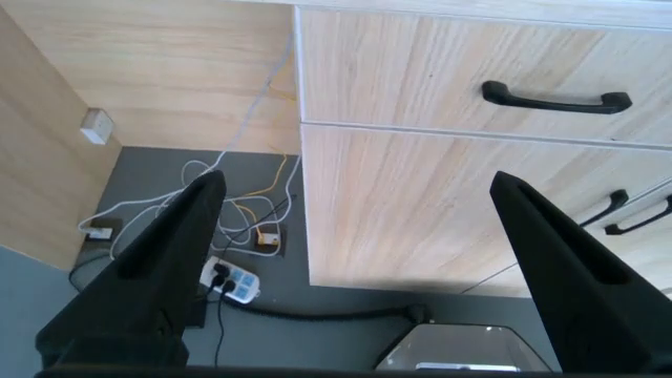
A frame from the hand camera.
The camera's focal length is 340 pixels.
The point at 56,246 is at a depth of 914 mm.
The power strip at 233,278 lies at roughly 966 mm from the camera.
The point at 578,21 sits 233 mm from the camera.
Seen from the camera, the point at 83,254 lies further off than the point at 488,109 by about 666 mm.
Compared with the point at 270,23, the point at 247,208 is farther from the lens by 307 mm.
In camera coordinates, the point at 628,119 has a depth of 321 mm.
